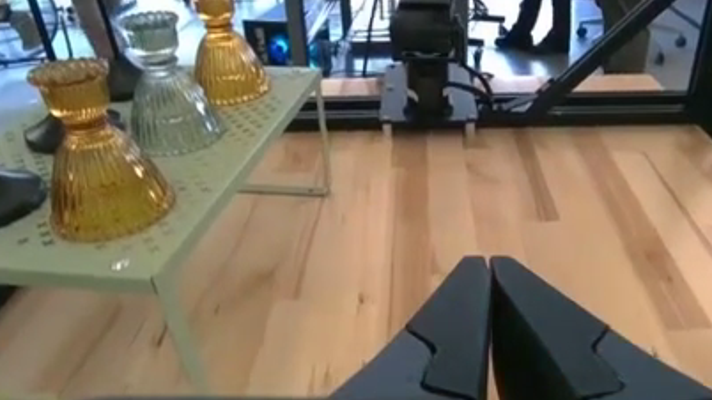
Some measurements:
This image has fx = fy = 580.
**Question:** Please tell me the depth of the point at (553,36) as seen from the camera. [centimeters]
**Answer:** Approximately 313.9cm.

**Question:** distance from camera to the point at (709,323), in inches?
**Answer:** Its depth is about 17.5in.

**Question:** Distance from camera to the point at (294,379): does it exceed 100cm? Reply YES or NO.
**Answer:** NO

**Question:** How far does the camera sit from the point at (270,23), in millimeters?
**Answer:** Maybe 2550mm.

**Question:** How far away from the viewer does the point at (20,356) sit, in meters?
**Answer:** Estimated at 0.501m.

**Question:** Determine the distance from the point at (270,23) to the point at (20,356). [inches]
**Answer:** My estimate is 88.1in.

